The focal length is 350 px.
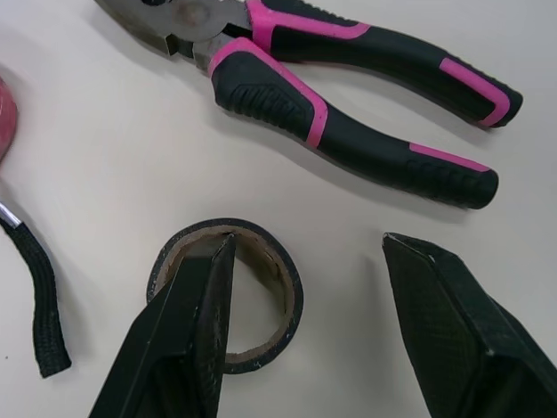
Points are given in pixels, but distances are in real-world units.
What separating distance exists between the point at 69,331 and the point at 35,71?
0.289 ft

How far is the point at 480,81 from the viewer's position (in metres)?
0.111

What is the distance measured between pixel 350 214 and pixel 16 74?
0.123 meters

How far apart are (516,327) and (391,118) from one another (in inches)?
3.06

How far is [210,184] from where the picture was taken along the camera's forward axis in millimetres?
110

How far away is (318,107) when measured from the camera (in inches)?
4.19

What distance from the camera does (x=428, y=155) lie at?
0.103 m

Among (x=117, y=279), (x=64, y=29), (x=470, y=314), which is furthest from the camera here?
(x=64, y=29)

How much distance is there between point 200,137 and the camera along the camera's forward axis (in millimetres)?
114

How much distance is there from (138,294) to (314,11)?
106mm

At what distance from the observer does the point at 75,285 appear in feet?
0.330

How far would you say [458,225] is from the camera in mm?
110

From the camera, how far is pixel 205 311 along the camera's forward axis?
6.6 centimetres

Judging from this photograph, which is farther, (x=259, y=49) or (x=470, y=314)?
(x=259, y=49)

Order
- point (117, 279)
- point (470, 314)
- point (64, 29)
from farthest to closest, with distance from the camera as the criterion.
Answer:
1. point (64, 29)
2. point (117, 279)
3. point (470, 314)

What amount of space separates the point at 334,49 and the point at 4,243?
0.397ft

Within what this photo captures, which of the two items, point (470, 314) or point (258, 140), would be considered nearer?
point (470, 314)

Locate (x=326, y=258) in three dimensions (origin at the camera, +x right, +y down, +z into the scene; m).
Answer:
(0.014, 0.015, 0.105)

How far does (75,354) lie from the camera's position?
0.314ft

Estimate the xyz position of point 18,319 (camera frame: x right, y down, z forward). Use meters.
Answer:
(-0.074, 0.031, 0.097)

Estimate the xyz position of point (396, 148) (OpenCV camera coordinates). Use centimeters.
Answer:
(3.6, -1.8, 10.4)

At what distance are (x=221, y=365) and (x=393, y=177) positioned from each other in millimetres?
72
